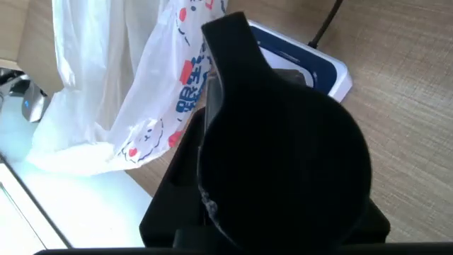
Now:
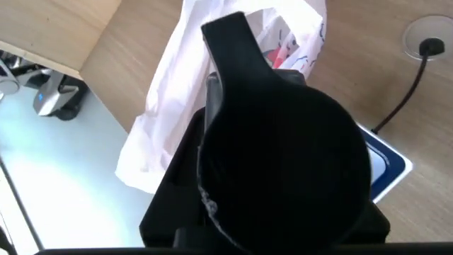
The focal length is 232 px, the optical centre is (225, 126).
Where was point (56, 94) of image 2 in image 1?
[40, 98]
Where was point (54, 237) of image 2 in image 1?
[77, 234]
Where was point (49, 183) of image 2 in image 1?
[60, 185]
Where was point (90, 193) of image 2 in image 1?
[98, 188]
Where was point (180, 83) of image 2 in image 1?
[91, 43]
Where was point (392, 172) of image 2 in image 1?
[321, 84]
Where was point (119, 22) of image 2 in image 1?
out of view
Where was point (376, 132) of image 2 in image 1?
[315, 45]
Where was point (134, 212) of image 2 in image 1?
[141, 198]
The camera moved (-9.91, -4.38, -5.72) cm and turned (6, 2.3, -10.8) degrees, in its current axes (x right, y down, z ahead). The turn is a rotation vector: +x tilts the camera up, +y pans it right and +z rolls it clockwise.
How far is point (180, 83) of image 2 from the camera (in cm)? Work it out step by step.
Match in image 1: (91, 43)
Lens distortion: small
With the camera's turn undone = (91, 43) rotated by (-6, -2.3, 10.8) degrees = (99, 44)
Shift in x = 99 - 180 = -81 px
Pixels from centre = 99 - 225 = -126 px
Depth = (focal length * move right - pixels from centre * move ahead) / shift = (232 * (-9.91) - (-126) * (-5.72)) / (-81) = (-2299.12 - 720.72) / (-81) = -3019.84 / (-81) = 37.3 cm
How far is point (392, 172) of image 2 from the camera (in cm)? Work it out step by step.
Match in image 1: (321, 84)
Lens distortion: small
With the camera's turn undone = (321, 84) rotated by (-6, -2.3, 10.8) degrees = (313, 126)
Shift in x = 313 - 392 = -79 px
Pixels from centre = 313 - 225 = 88 px
Depth = (focal length * move right - pixels from centre * move ahead) / shift = (232 * (-9.91) - 88 * (-5.72)) / (-79) = (-2299.12 - (-503.36)) / (-79) = -1795.76 / (-79) = 22.7 cm
